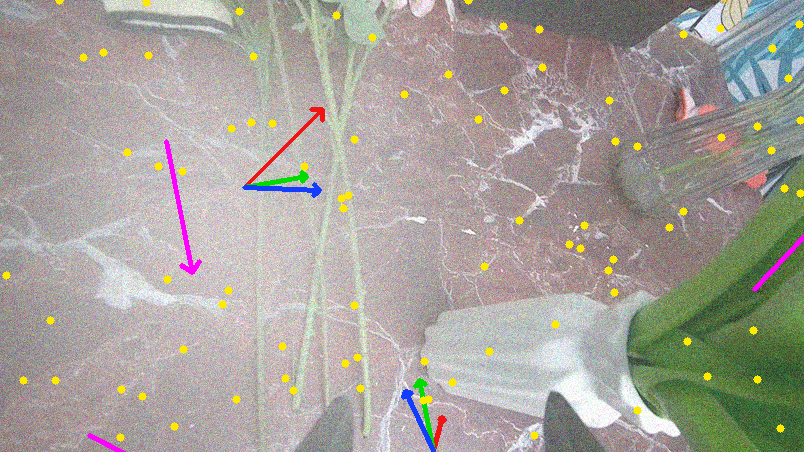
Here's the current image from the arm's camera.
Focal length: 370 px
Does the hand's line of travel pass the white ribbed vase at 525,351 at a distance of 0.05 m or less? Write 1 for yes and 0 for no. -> 0
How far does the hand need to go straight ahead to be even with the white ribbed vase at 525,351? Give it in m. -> About 0.072 m.
